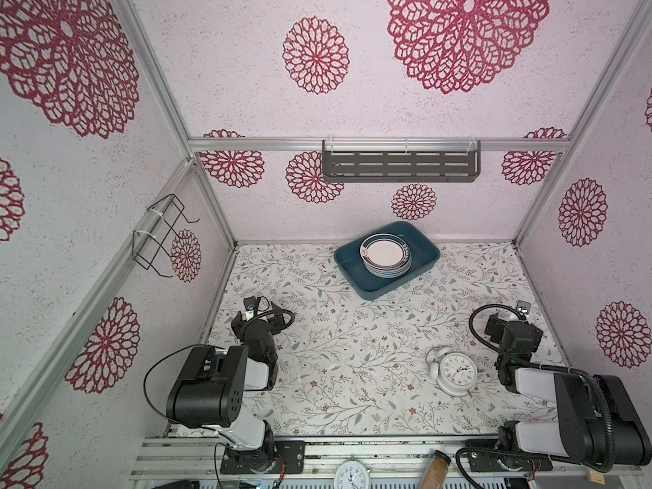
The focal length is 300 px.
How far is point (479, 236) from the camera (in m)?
1.283
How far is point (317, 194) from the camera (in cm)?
112.2
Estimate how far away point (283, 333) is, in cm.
98.1
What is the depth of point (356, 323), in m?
1.007
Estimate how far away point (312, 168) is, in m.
1.040
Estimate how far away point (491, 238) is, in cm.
129.3
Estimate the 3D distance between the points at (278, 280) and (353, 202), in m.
0.404
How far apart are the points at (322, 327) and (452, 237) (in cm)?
67.8
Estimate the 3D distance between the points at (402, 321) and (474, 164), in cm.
55.0
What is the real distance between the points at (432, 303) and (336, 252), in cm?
38.8
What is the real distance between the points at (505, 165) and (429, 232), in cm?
37.1
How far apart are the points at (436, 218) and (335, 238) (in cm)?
41.9
